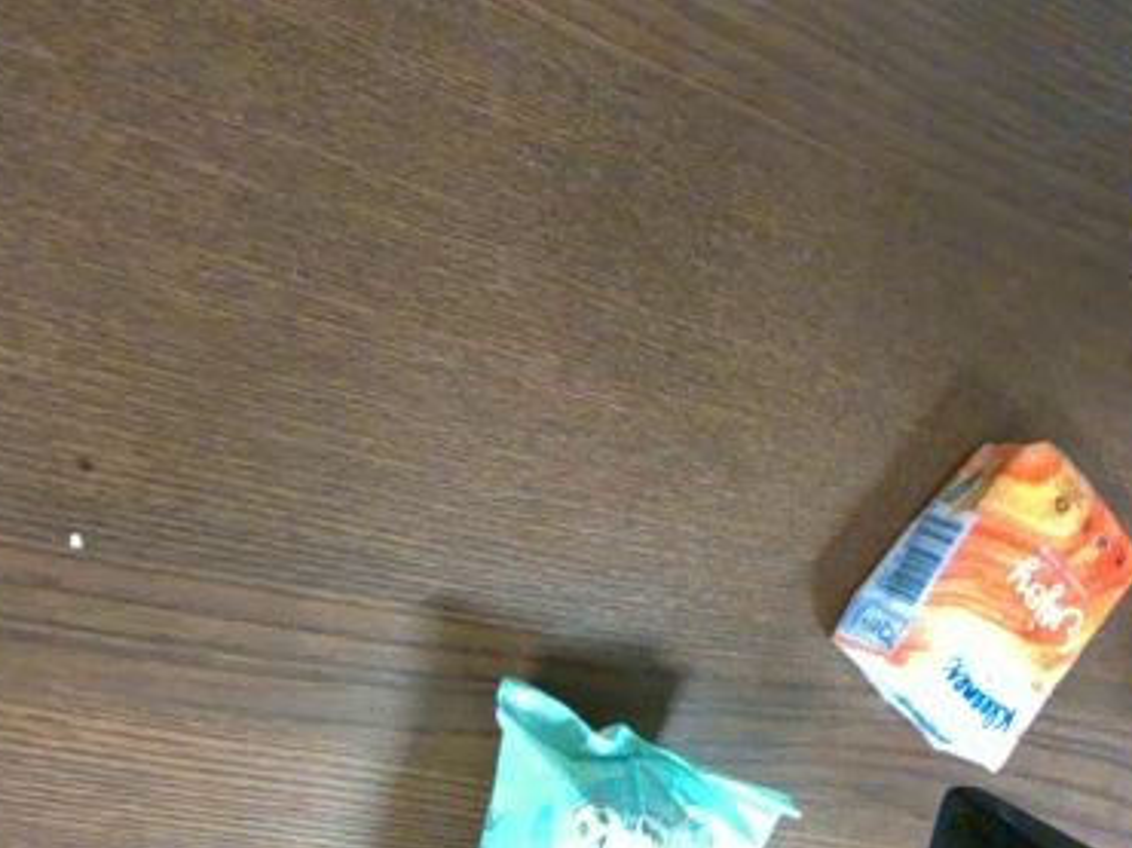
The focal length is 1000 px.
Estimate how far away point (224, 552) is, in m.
0.223
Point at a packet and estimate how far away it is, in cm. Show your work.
Pixel: (977, 610)
Edge pixels: (903, 714), (1084, 478)
Size in pixels = √((1084 − 903)² + (714 − 478)²) = 297 px
Physical size ≈ 8.0 cm
Distance = focal length × physical size ÷ size in pixels = 1000 × 8.0 ÷ 297 = 26.9 cm
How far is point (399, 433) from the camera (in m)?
0.231
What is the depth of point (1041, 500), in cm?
26.2
